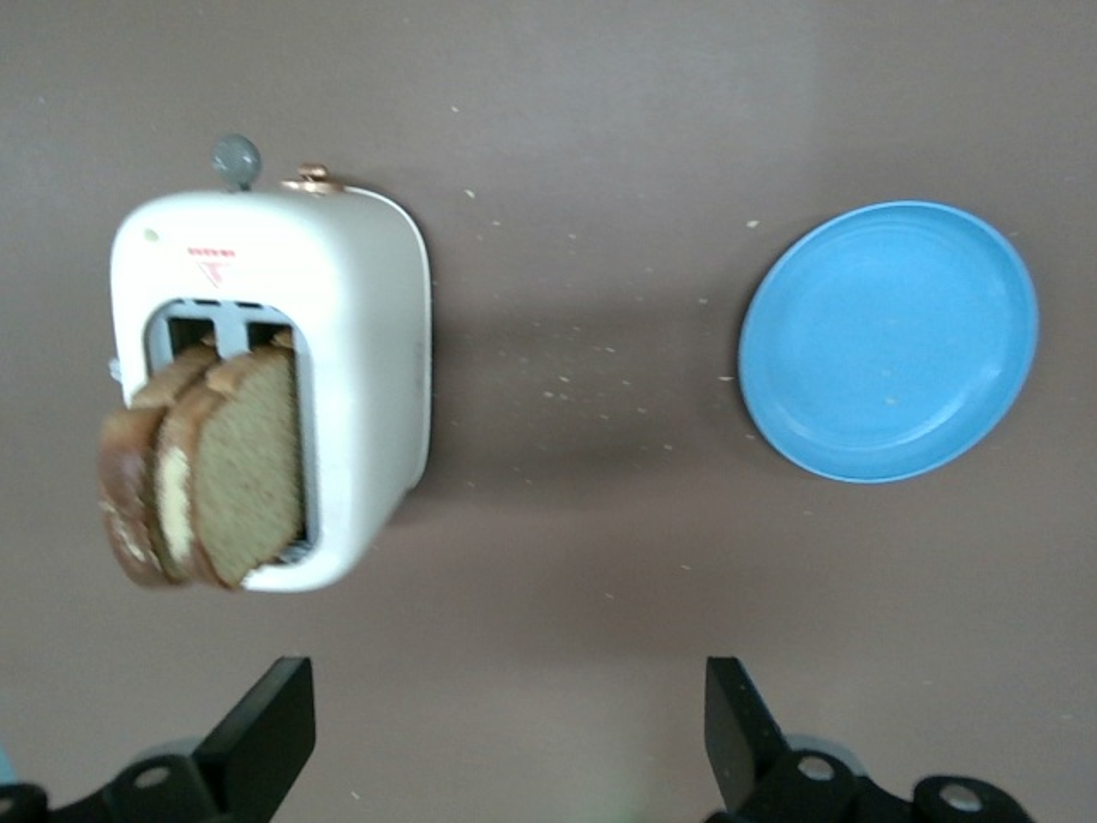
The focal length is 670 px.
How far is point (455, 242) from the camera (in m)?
0.474
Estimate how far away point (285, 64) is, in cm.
44.2
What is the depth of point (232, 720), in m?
0.121
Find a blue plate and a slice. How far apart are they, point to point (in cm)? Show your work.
Blue plate: pixel (888, 342), depth: about 47.4 cm
Slice: pixel (230, 498), depth: about 31.3 cm
Gap in the image plane: about 40.4 cm
Depth gap = 47.4 - 31.3 = 16.1 cm
Straight-line distance = sqrt(gap in the image plane^2 + depth gap^2) = sqrt(40.4^2 + 16.1^2) = 43.5 cm
